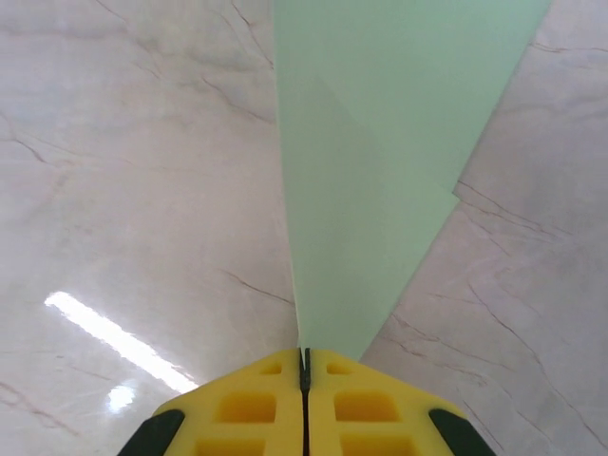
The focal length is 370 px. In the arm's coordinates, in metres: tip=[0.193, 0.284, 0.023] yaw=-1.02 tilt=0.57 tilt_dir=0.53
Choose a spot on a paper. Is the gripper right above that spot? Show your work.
Paper: at (381, 143)
Going straight down, the gripper lands at: (304, 357)
Error right in the picture ≈ 0.023 m
Error up in the picture ≈ 0.063 m
Picture right, in the arm's axes = (cos(yaw), sin(yaw)) = (cos(-1.02), sin(-1.02)) = (0.523, -0.852)
Picture up, in the arm's axes = (-sin(yaw), cos(yaw)) = (0.852, 0.523)
Move = error right * picture right + error up * picture up = 0.023 * (0.523, -0.852) + 0.063 * (0.852, 0.523) = (0.066, 0.013) m
Target = tip + move = (0.193, 0.284) + (0.066, 0.013) = (0.259, 0.297) m
Distance to move = sqrt(0.066^2 + 0.013^2) = 0.067 m
Lined up (within 0.02 m)? 0.067 >= 0.02, so no
